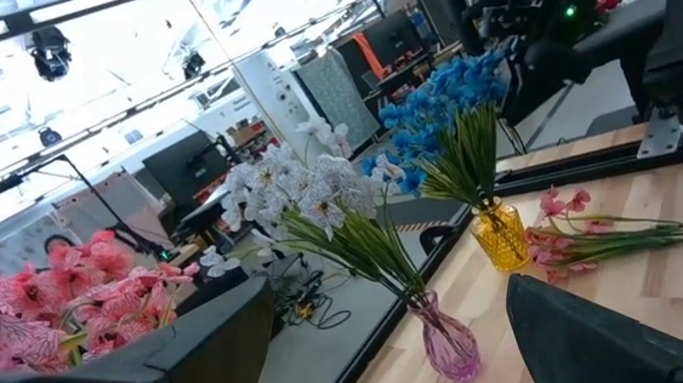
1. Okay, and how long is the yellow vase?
0.104m
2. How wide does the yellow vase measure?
0.065m
